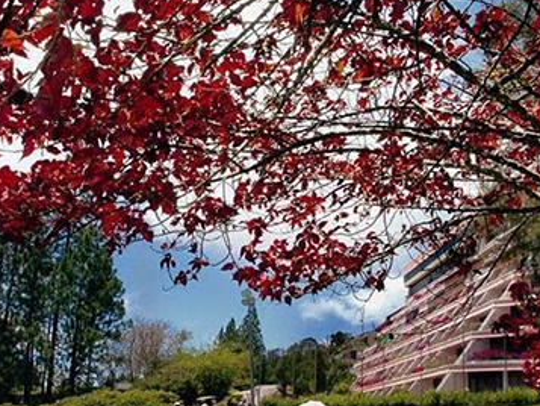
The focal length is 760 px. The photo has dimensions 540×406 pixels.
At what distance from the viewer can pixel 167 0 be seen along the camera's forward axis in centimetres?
411

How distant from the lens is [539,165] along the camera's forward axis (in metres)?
6.79

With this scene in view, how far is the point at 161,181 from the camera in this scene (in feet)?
14.3

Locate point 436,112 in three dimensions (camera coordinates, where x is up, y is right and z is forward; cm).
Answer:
(59, 109, 503)

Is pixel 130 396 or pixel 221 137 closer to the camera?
pixel 221 137

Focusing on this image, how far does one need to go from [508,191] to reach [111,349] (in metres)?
40.3

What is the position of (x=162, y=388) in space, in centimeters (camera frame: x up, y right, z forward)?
(-982, -570, 4018)

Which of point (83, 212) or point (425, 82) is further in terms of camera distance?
point (425, 82)

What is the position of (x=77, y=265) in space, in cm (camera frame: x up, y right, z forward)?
(-354, -1082, 4261)

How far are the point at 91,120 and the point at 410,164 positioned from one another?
3.01 metres

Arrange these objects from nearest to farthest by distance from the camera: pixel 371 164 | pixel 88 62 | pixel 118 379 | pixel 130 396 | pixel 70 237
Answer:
pixel 88 62, pixel 70 237, pixel 371 164, pixel 130 396, pixel 118 379

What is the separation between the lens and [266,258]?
6.20 metres

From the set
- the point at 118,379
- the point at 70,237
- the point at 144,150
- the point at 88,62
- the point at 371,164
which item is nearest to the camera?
the point at 88,62

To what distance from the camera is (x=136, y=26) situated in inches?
134

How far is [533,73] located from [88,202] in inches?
162

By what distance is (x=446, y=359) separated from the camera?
5021 centimetres

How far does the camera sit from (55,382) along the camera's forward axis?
4293 centimetres

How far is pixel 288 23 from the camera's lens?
4.37 m

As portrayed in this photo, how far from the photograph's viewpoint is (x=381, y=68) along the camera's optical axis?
5.18 m

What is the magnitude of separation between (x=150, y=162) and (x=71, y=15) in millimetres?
1511

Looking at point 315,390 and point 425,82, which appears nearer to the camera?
point 425,82

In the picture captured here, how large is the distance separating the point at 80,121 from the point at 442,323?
4378 millimetres

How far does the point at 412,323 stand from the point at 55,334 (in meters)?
38.9
